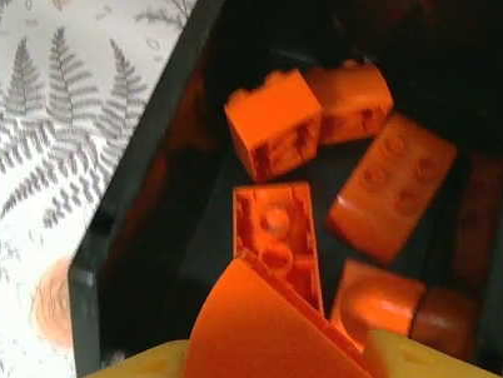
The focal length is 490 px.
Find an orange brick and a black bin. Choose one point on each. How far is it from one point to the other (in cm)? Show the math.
Orange brick: pixel (354, 97), depth ≈ 19.9 cm
Black bin: pixel (468, 41), depth ≈ 18.5 cm
Offset in the image plane ≈ 4.5 cm
Depth offset = 19.9 - 18.5 = 1.4 cm
Total distance = √(offset in the image plane² + depth offset²) = √(4.5² + 1.4²) = 4.7 cm
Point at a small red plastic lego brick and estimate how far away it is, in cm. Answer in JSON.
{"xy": [273, 119], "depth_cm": 17.7}
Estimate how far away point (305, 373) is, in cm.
6.9
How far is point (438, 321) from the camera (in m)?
0.17
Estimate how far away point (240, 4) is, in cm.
17.6
